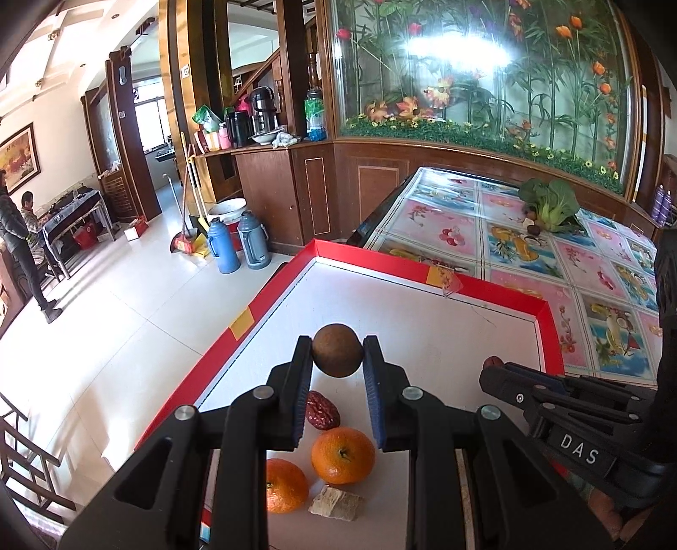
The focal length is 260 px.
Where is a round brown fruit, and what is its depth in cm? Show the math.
Pixel: (337, 348)
Edge pixels: (337, 323), (337, 377)
Apparent span = 377 - 323 = 54 px
Real span ≈ 2.3 cm
Depth = focal length × real span / apparent span = 260 × 2.3 / 54 = 11.1 cm
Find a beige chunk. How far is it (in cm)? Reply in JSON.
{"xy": [342, 499], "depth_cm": 9.3}
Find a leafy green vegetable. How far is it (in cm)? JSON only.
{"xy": [553, 199], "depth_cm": 31.7}
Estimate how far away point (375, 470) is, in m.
0.122
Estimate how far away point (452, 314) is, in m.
0.217
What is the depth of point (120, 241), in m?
2.266
